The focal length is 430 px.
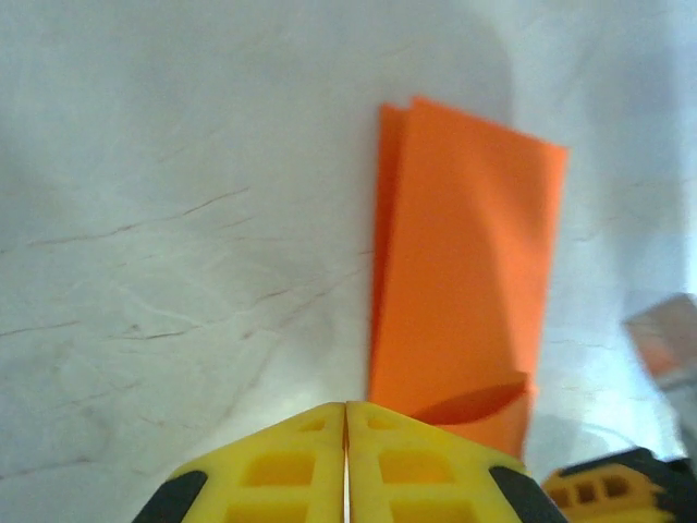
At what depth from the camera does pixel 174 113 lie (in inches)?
3.43

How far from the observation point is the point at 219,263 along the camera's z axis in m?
0.10

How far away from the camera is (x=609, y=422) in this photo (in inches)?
10.00

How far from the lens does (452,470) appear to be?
0.07 meters

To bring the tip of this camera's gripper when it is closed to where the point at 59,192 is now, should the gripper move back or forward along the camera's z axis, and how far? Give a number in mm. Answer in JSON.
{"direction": "back", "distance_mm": 17}

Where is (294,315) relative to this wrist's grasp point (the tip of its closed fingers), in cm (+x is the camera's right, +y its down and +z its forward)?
(-1.3, -2.2, 1.6)

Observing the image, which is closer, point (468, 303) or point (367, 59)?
point (367, 59)

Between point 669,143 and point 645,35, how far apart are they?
0.08 meters

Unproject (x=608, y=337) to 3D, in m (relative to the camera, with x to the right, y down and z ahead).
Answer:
(0.153, 0.043, 0.244)

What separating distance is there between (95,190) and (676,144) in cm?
37.2

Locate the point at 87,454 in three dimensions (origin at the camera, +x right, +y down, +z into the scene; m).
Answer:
(-0.049, 0.037, 0.081)

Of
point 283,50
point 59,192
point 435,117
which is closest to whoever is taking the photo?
point 59,192

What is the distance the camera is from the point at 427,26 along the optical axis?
13.3cm

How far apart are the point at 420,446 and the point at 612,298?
22.6 centimetres

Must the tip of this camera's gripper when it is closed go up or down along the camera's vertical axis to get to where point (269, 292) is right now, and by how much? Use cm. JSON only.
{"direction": "up", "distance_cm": 2.8}

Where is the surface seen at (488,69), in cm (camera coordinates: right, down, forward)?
(5.3, -7.1, 15.5)

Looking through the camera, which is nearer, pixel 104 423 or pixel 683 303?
pixel 104 423

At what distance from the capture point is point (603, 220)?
0.23 m

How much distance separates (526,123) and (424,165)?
6.8cm

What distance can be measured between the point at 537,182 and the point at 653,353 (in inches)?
3.00

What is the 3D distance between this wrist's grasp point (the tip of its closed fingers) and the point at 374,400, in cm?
3.6

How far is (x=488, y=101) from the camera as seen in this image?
0.15 m

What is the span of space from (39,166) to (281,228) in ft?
0.16

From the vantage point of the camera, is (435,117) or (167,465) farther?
(435,117)

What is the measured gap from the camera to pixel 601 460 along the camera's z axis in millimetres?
177

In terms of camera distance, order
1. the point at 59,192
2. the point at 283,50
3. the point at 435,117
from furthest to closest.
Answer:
the point at 435,117 → the point at 283,50 → the point at 59,192

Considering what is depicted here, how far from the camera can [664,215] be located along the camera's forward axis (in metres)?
0.30
